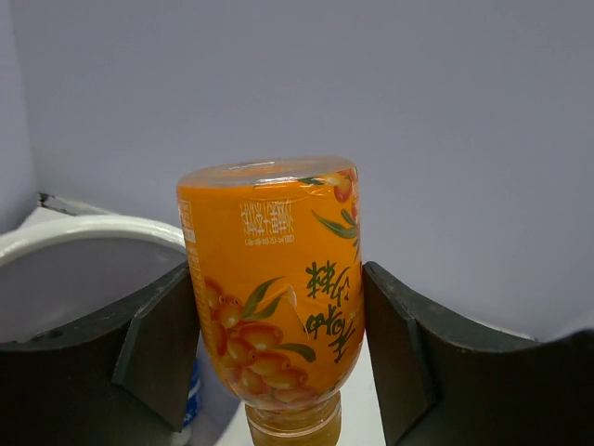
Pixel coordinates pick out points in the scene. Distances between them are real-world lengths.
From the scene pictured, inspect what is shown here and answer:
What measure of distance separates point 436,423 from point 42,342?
79 millimetres

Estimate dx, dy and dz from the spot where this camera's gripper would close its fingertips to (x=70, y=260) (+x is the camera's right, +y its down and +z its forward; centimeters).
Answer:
(-21.3, 1.5, 19.3)

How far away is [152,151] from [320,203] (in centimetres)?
58.1

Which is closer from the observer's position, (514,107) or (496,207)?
(514,107)

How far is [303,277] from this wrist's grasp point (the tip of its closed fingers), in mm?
42

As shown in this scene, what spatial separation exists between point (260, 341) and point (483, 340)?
0.066 m

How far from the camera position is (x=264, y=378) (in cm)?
11.6

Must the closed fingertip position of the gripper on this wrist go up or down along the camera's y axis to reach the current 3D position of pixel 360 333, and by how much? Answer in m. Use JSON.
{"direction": "down", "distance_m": 0.021}

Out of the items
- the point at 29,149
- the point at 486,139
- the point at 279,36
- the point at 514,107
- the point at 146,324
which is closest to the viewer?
the point at 146,324

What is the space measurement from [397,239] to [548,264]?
0.319 metres

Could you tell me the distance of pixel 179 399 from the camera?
11.0 centimetres

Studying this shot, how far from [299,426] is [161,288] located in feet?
0.233

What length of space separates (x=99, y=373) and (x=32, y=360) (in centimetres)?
1.8

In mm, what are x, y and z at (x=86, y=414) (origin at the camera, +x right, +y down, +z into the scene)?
(-39, 34, 66)

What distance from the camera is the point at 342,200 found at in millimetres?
110

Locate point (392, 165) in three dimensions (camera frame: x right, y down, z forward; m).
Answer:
(0.153, -0.103, 0.602)

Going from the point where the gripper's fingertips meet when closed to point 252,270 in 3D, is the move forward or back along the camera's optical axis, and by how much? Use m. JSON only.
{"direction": "back", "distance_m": 0.043}

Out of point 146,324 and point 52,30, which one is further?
point 52,30

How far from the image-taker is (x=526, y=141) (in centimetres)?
55.7

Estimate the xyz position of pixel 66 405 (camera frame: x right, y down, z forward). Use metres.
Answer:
(-0.039, 0.030, 0.060)

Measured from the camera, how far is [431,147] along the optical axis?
0.574m

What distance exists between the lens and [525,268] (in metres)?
0.748

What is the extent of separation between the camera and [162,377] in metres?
0.098

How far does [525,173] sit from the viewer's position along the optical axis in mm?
594

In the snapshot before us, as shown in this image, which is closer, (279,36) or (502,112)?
(279,36)

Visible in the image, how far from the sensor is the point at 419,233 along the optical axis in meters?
0.701

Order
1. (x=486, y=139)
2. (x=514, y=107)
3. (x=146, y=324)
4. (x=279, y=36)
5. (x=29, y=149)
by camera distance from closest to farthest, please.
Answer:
1. (x=146, y=324)
2. (x=279, y=36)
3. (x=514, y=107)
4. (x=486, y=139)
5. (x=29, y=149)
